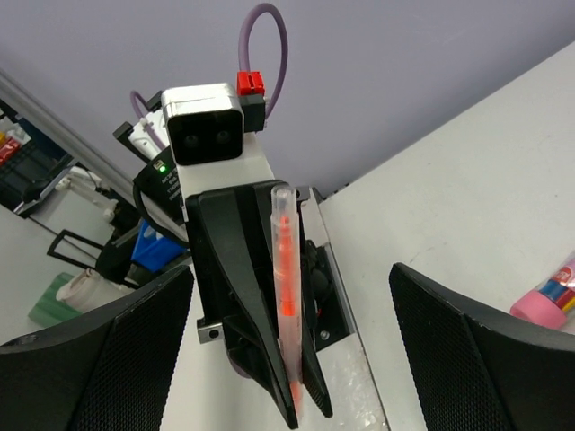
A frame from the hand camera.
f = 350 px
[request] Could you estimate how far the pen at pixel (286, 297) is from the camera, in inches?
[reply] about 5.8 inches
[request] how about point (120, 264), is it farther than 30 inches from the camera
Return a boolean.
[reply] true
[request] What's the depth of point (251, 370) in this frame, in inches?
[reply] about 7.7 inches
